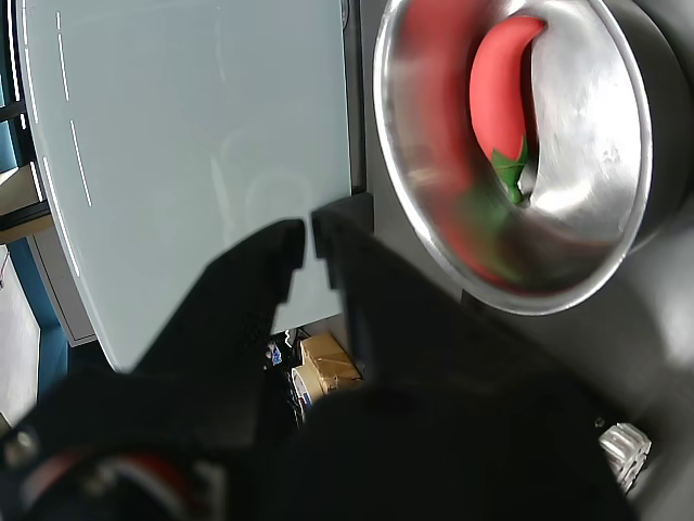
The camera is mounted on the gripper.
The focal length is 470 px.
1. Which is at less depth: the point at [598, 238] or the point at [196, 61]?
The point at [598, 238]
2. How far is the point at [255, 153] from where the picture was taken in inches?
21.8 inches
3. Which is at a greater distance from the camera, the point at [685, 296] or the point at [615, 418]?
The point at [615, 418]
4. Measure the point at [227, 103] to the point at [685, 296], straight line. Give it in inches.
19.8 inches
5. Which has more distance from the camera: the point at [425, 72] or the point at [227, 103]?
The point at [227, 103]
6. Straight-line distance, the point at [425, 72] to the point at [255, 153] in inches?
11.1 inches
